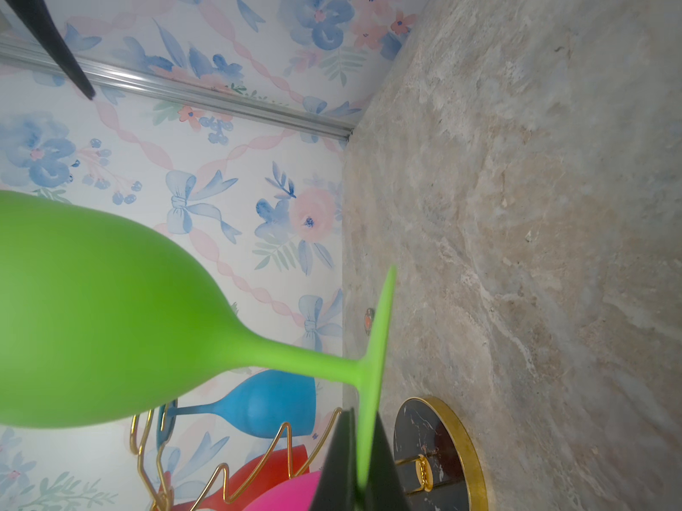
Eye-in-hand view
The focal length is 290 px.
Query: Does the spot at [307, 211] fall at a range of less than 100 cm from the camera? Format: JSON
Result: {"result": true}
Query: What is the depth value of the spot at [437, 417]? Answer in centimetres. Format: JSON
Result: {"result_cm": 31.6}
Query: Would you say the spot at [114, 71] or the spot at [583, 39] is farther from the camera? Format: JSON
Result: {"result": "spot at [114, 71]"}
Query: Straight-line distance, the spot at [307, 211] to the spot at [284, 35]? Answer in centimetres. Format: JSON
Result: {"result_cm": 35.5}
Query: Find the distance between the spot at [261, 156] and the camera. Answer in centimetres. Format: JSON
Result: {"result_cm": 76.9}
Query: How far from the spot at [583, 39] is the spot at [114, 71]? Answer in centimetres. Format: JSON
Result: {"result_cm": 84.7}
